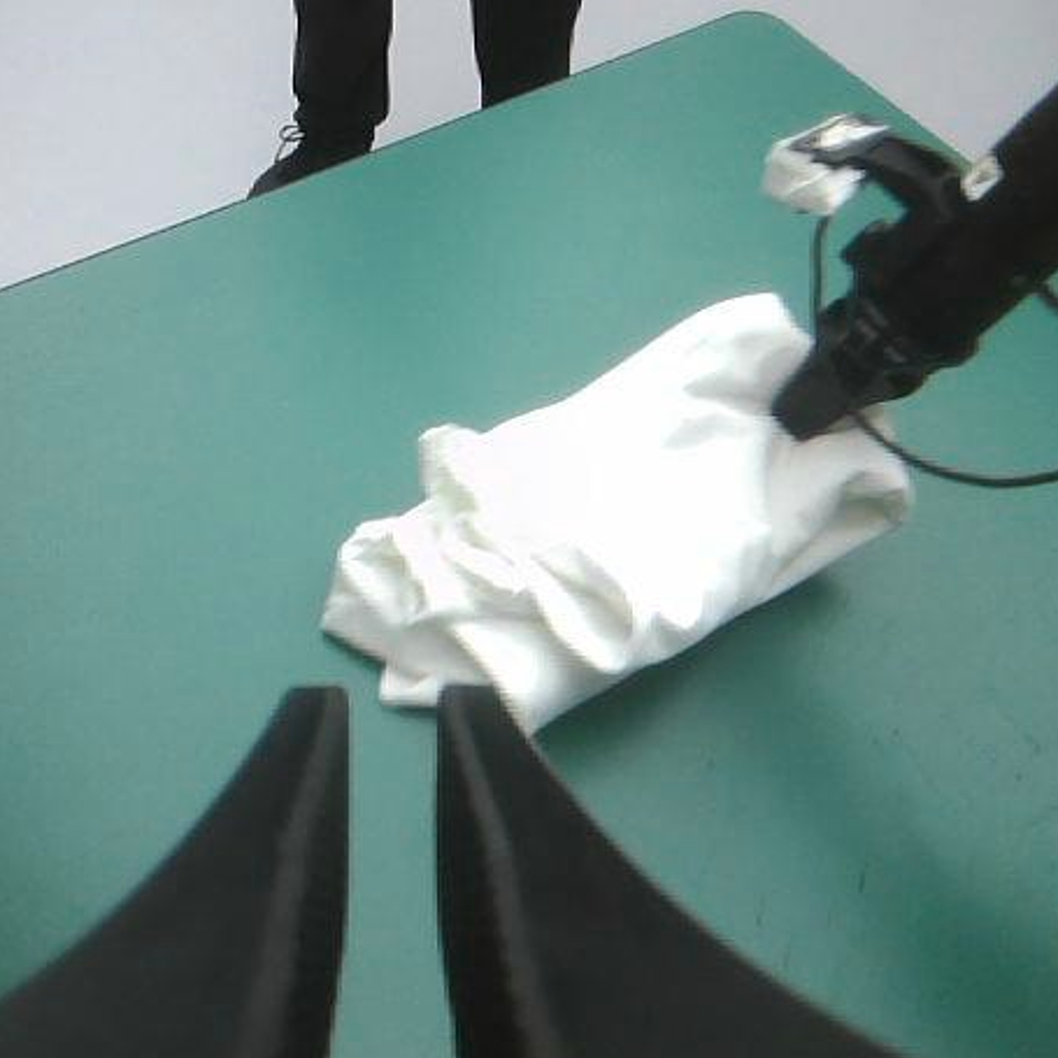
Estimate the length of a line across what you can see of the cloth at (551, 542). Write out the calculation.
Physical size ≈ 22.5 cm
Edges: (356, 647), (776, 422)
Size in pixels = √((776 - 356)² + (647 - 422)²) = 476 px
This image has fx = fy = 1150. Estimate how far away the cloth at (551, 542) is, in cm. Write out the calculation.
Depth = focal length · physical size / size in pixels = 1150 · 22.5 / 476 = 54.4 cm
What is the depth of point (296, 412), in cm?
63.9
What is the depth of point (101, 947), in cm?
7.2
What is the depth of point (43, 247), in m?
1.809
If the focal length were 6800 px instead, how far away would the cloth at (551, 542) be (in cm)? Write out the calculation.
Depth = focal length · physical size / size in pixels = 6800 · 22.5 / 476 = 321.4 cm
